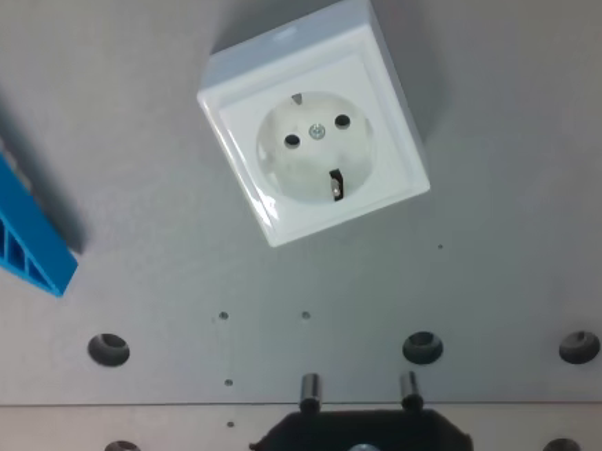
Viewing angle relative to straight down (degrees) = 26
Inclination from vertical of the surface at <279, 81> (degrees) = 68
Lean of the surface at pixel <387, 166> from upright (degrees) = 87
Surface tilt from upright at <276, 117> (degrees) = 36
